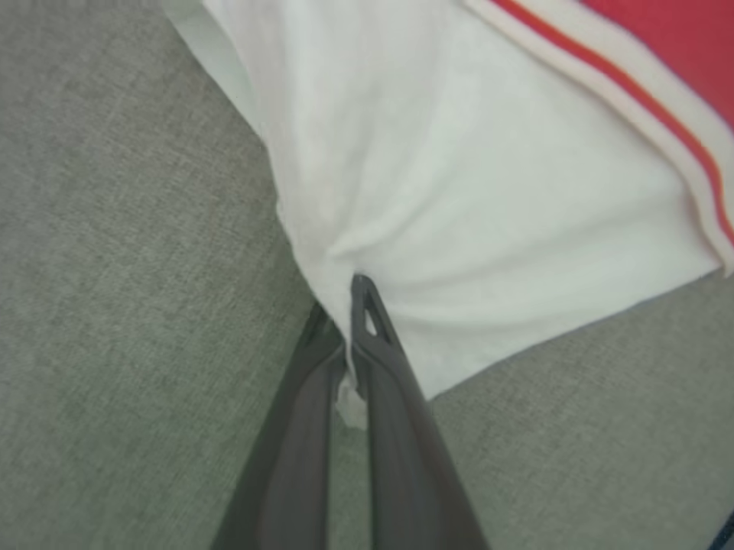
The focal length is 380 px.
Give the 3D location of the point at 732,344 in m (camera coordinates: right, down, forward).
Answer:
(0.117, 0.022, 0.125)

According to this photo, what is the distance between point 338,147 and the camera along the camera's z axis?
9.1 centimetres

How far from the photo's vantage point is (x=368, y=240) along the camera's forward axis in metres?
0.10

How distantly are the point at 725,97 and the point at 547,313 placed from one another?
7.8 cm

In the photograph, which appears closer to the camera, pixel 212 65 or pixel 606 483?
pixel 212 65

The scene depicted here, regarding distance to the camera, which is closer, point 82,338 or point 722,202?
point 82,338

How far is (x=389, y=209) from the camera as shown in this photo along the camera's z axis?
0.10 meters

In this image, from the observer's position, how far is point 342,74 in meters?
0.09

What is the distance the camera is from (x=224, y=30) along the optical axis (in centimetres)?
8.2

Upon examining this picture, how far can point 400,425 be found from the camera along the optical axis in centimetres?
6.6

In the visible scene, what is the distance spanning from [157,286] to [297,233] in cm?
3.8

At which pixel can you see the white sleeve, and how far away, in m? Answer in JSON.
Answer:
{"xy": [456, 190], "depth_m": 0.100}

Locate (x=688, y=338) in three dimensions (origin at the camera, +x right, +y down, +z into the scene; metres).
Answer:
(0.099, 0.019, 0.121)

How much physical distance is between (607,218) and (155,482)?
143 millimetres

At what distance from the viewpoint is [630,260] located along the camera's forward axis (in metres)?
0.11

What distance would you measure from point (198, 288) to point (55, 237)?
38mm

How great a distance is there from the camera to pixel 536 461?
0.379 feet

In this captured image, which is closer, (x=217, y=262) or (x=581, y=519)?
(x=217, y=262)
